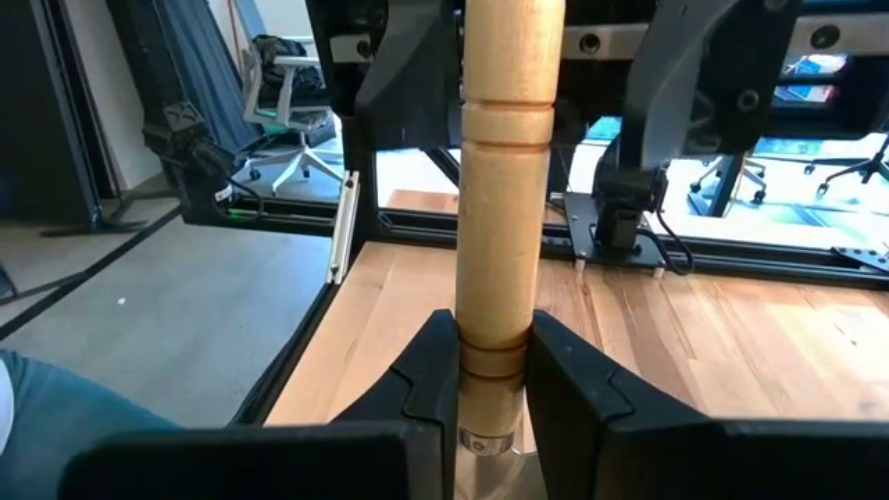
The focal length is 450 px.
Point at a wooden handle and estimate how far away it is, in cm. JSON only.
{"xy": [514, 27], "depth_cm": 7.1}
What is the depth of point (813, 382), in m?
0.460
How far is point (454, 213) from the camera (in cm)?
73.7
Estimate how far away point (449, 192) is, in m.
0.808
